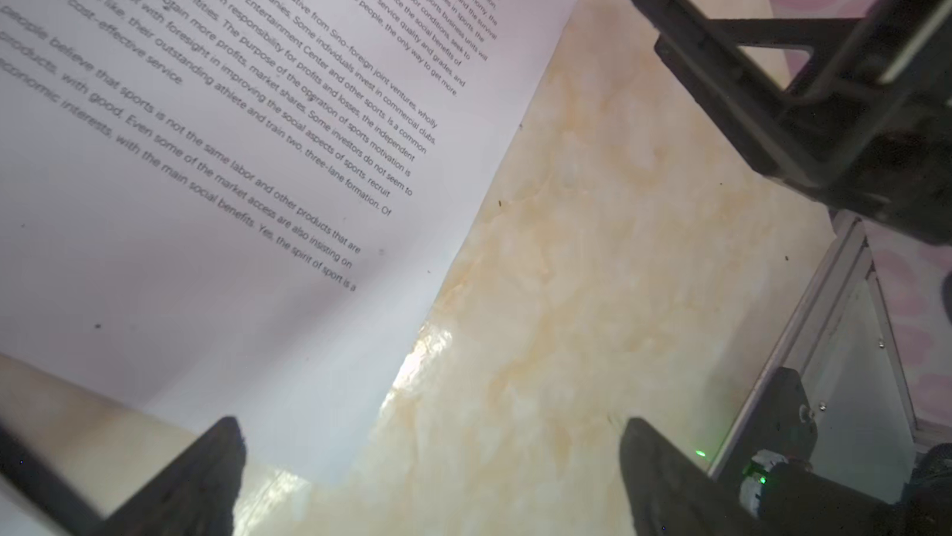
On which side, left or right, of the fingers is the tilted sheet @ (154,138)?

left

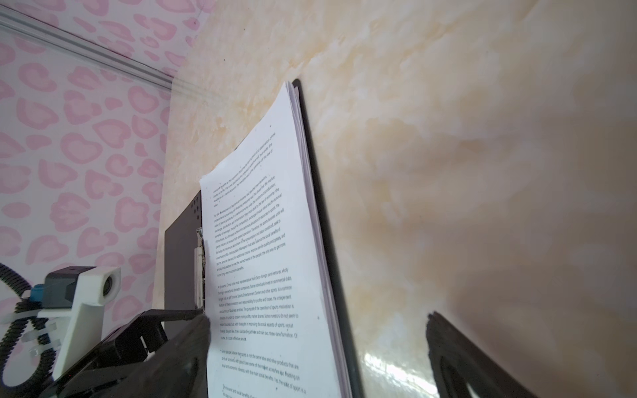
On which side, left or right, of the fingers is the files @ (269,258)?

left

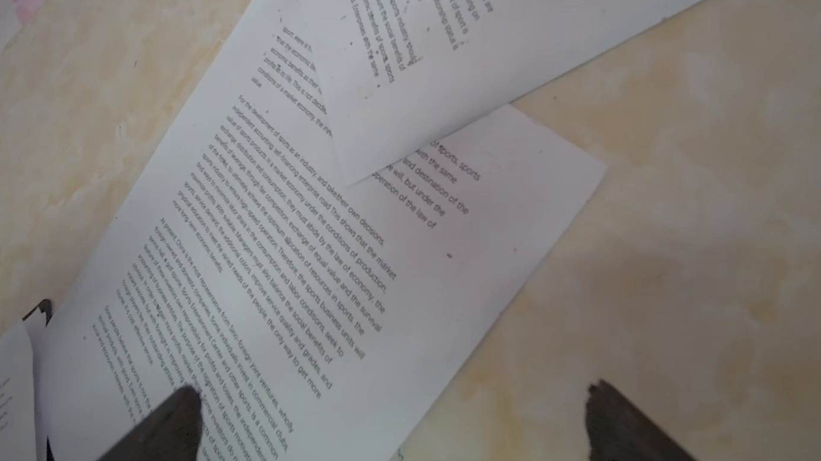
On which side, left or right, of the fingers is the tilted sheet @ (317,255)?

left

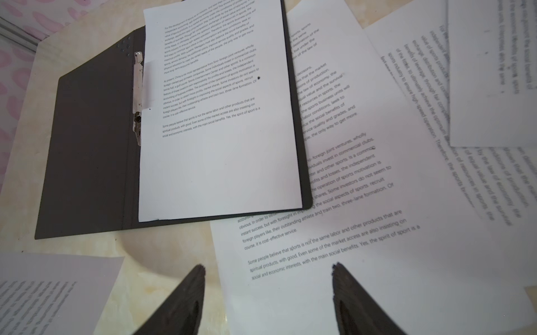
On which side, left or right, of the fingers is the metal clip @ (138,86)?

left

